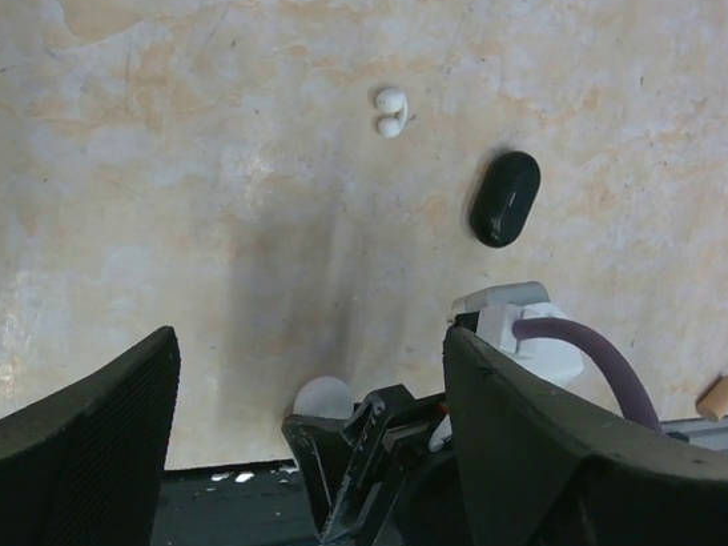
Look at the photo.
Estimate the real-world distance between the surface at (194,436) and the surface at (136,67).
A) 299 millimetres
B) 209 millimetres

B)

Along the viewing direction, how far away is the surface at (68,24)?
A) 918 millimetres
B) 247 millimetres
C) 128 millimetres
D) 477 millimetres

B)

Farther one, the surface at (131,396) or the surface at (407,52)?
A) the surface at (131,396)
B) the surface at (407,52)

B)

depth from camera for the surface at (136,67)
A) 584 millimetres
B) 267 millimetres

B)

